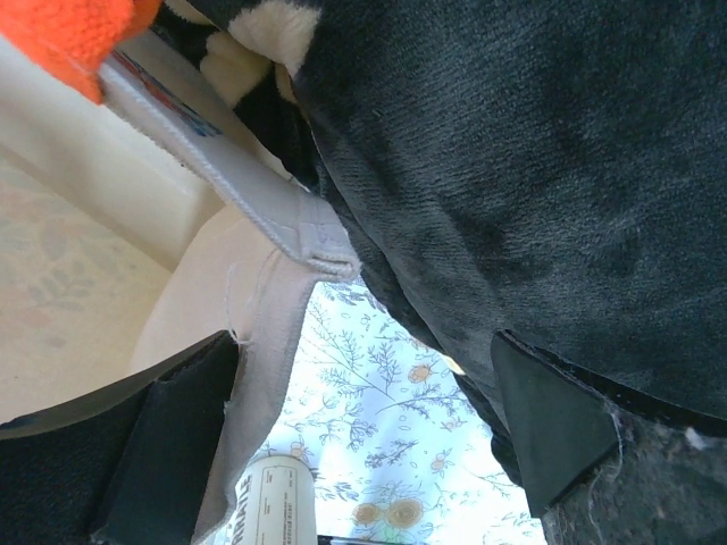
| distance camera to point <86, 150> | 294 mm. |
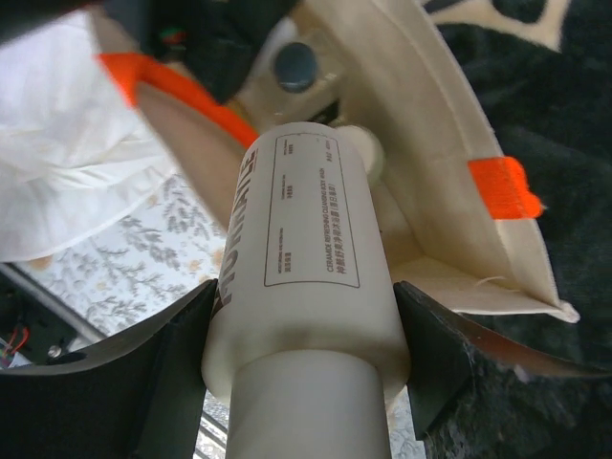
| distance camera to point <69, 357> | 77 mm. |
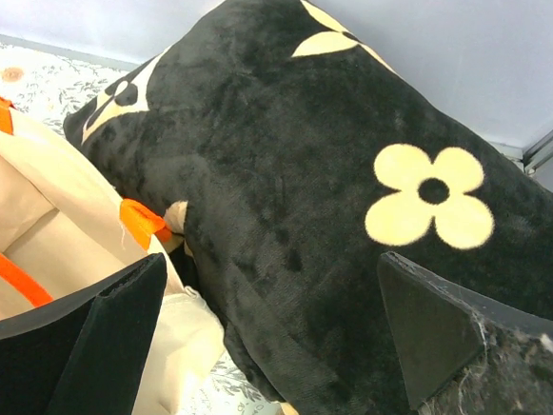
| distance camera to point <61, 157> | 328 mm. |
